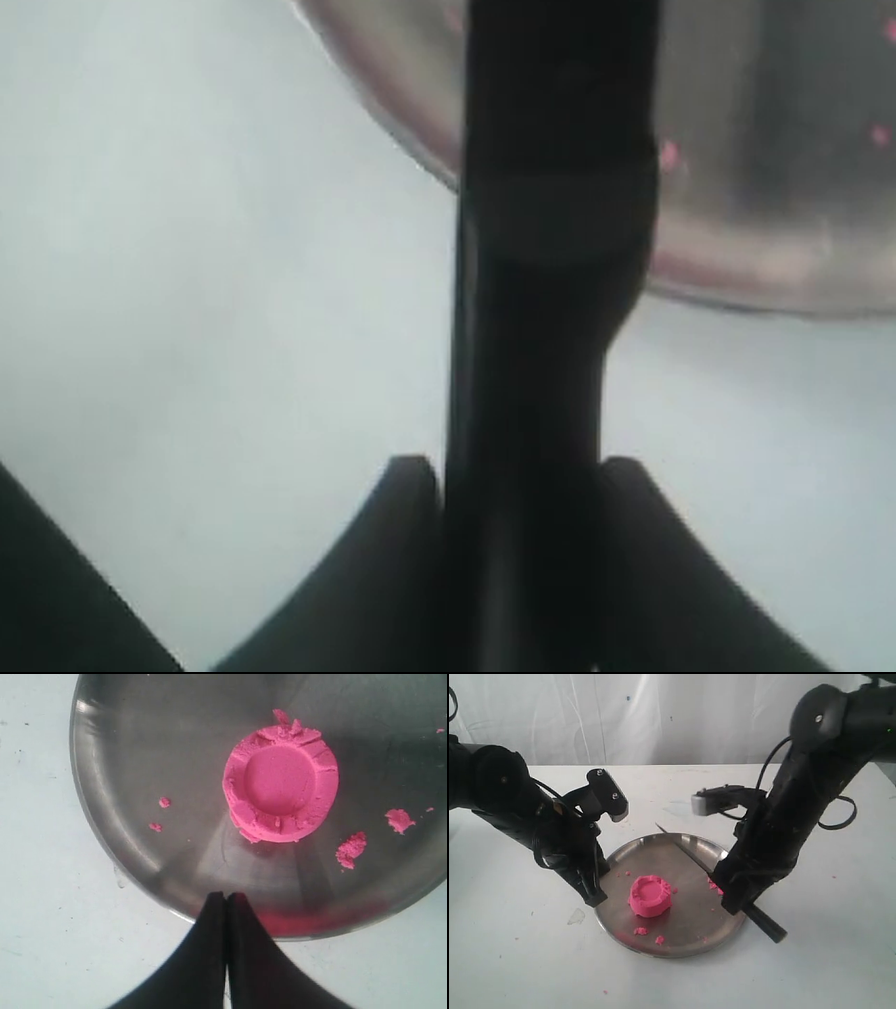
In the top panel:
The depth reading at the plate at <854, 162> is 8 inches.
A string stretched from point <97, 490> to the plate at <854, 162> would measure 9 inches.
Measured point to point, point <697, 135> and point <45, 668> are 11 inches apart.
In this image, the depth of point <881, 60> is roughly 7 inches.
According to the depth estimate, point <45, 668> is 13 inches from the camera.
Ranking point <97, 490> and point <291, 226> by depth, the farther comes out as point <97, 490>.
